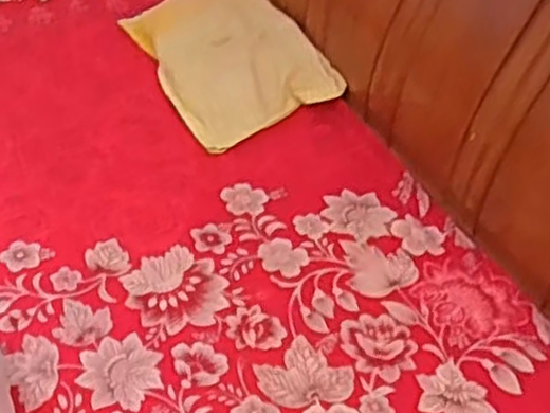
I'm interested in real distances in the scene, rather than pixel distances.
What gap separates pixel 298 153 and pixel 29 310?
0.455m

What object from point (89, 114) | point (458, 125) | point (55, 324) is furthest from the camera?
point (89, 114)

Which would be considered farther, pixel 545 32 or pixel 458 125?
pixel 458 125

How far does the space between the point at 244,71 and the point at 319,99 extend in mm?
117

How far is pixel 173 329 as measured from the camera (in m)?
0.859

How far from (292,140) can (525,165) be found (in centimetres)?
34.0

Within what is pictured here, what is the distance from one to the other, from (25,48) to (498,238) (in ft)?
2.504

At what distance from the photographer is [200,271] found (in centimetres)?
92.7

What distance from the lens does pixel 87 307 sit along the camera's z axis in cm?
85.8

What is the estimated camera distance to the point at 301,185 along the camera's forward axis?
1.075 meters

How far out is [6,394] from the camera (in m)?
0.726

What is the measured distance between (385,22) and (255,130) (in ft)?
0.732

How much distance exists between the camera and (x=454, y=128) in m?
0.989

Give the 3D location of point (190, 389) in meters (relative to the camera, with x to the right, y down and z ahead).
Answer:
(-0.087, 0.188, 0.803)

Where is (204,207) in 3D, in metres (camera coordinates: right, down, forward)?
(-0.091, 0.001, 1.009)

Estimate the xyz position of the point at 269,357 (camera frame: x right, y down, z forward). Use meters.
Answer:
(-0.008, 0.163, 0.853)

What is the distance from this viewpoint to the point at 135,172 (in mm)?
1049

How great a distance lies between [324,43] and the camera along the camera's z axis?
1193 millimetres

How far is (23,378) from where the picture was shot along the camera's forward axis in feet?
2.551

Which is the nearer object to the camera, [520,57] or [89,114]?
[520,57]

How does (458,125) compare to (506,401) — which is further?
(458,125)

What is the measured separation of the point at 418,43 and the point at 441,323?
0.347m

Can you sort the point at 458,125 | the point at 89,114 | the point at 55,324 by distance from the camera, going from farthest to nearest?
the point at 89,114, the point at 458,125, the point at 55,324
